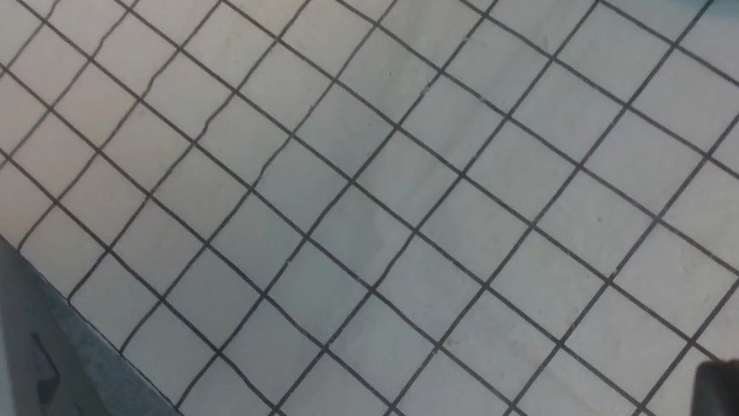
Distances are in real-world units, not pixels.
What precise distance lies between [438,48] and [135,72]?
0.194 metres

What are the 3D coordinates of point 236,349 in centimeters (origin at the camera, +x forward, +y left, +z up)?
(43.2, 7.3, -7.9)

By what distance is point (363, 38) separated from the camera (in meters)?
0.453

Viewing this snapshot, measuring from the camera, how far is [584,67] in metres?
0.406

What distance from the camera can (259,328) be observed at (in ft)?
1.414

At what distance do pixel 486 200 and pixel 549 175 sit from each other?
3.6cm

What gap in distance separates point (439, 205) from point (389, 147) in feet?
0.151

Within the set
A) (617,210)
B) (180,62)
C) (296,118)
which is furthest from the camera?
(180,62)

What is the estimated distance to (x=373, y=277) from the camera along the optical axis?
41.7 centimetres

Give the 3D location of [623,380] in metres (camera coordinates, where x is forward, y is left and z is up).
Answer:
(0.363, -0.124, -0.084)

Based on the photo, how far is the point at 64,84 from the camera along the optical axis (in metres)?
0.514

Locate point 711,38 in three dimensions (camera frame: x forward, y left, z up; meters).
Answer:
(0.387, -0.178, 0.089)

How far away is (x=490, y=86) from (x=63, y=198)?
27.2 cm

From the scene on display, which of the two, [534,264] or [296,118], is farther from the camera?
[296,118]

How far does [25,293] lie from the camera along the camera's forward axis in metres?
0.513

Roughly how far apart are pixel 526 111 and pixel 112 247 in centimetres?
25.8

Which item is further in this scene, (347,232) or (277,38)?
(277,38)

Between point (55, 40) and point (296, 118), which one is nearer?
point (296, 118)

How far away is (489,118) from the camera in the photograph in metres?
0.417

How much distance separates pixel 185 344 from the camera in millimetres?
443

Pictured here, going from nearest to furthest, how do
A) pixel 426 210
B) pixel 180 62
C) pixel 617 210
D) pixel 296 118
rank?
pixel 617 210 < pixel 426 210 < pixel 296 118 < pixel 180 62

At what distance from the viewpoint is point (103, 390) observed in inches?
22.92

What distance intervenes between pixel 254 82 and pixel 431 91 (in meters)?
0.110
